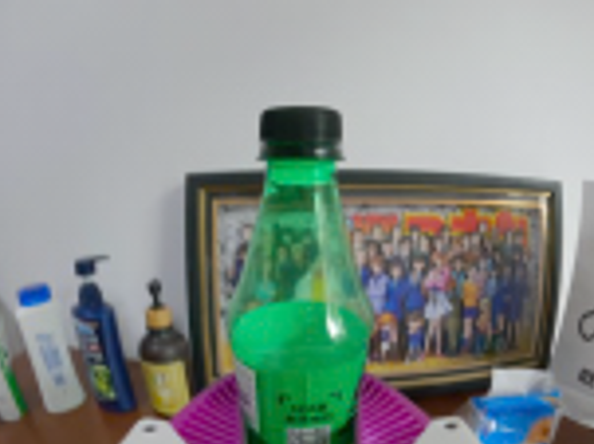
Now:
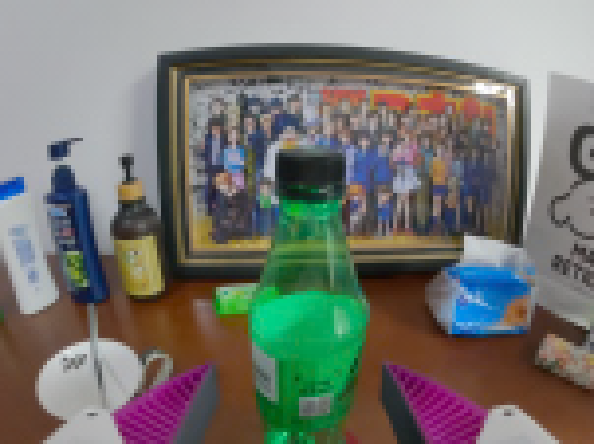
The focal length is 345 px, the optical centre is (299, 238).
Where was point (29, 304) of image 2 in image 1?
[55, 404]
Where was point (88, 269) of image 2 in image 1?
[115, 383]
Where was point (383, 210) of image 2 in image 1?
[414, 336]
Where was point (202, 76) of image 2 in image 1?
[231, 199]
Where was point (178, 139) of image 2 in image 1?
[207, 262]
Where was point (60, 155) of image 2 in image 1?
[88, 272]
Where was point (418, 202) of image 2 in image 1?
[450, 326]
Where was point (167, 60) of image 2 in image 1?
[194, 181]
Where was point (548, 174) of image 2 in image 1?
[579, 290]
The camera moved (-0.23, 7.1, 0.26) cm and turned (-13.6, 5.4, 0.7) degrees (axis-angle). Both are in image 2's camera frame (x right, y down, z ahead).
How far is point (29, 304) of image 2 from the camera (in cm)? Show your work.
Same point in image 1: (55, 404)
Lens distortion: too large to triangulate
Depth ≈ 40.0 cm
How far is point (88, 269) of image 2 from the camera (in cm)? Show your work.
Same point in image 1: (115, 383)
Lens distortion: too large to triangulate
Depth ≈ 43.0 cm
